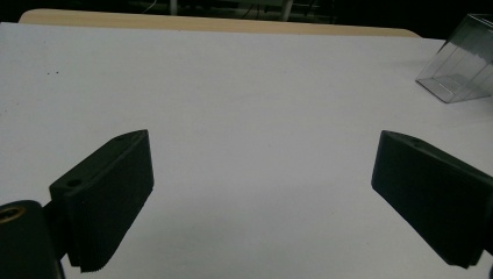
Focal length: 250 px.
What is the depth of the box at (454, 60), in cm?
35.0
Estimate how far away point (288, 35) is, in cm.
42.5
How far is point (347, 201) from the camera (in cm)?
21.4
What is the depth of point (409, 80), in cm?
39.5
